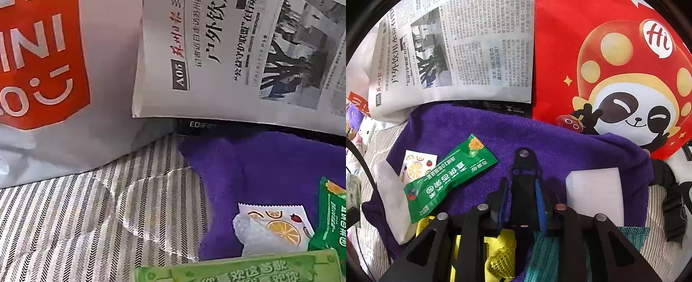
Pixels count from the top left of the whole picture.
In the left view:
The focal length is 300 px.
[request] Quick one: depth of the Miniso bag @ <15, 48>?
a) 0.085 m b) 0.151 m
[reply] b
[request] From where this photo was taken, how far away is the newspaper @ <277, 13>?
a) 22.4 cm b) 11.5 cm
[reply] a
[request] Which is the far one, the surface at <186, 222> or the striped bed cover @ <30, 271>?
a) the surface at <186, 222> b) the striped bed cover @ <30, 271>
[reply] a
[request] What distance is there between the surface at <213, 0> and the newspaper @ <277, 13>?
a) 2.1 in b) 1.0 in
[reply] a
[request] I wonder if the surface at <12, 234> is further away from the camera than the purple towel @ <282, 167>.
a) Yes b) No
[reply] b
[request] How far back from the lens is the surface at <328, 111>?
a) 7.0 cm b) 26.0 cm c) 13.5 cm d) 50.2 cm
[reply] b
